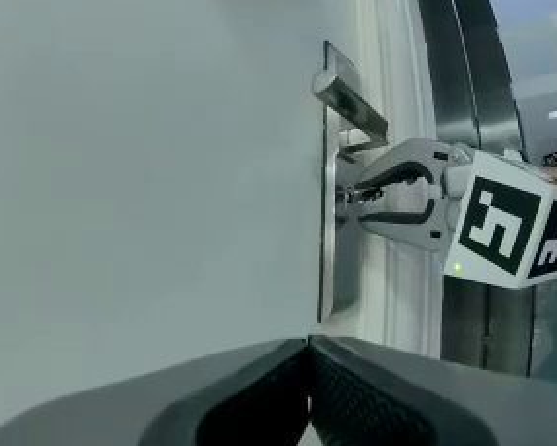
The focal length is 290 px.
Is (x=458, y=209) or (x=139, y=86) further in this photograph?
(x=458, y=209)

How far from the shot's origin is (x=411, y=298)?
1.203 ft

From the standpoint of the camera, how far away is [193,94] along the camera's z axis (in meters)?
0.20

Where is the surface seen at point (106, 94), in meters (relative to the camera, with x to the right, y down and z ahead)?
(-0.105, -0.075, 0.155)

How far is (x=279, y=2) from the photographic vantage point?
265 mm

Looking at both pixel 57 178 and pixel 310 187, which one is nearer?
pixel 57 178

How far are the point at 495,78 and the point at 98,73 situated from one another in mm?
823

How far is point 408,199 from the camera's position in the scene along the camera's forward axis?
372 mm

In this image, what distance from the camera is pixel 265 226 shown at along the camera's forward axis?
248 mm

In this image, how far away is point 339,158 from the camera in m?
0.31

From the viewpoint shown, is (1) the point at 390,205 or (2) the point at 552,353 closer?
(1) the point at 390,205

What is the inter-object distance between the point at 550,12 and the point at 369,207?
0.79 metres

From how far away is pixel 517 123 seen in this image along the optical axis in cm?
54.2

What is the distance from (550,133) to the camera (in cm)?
49.2

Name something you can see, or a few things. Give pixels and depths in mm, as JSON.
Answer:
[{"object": "white door", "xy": [28, 187], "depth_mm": 126}]

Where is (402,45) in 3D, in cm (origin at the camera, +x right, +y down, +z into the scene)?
(19.9, -28.7, 40.2)

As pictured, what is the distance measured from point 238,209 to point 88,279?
0.12 meters

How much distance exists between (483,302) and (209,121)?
2.193ft
